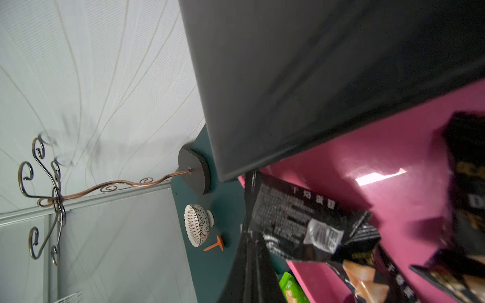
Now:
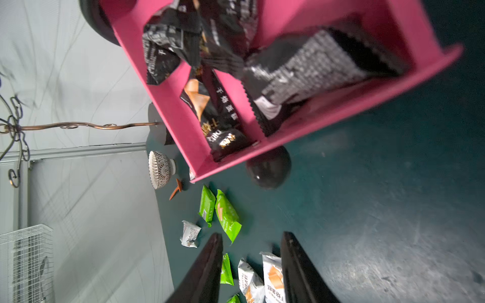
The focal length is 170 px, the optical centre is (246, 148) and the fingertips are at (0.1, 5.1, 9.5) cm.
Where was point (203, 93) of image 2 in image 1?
[380, 281]
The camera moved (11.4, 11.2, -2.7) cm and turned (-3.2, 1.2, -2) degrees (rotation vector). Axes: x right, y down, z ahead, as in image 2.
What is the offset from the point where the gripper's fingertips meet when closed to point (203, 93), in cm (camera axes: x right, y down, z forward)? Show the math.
Match in image 1: (380, 281)
Lens distortion: small
With the camera's turn undone = (380, 281) rotated by (3.2, -1.2, 2) degrees = (365, 269)
Parallax in y = 269 − 93 = 176 px
Pixels from centre = 269 − 148 = 121 px
Depth = (focal length × move down − pixels from centre × move ahead) / parallax = (170 × 11.2 − 121 × (-2.7)) / 176 = (1904 − (-326.7)) / 176 = 2230.7 / 176 = 12.7 cm
Right of the camera ≈ -3.2 cm
Down from the camera ≈ -3.8 cm
Offset = (right, down, depth) − fingertips = (-3.2, -3.8, 12.7) − (0.1, 5.1, 9.5) = (-3.3, -8.9, 3.2) cm
Between the fingers? no
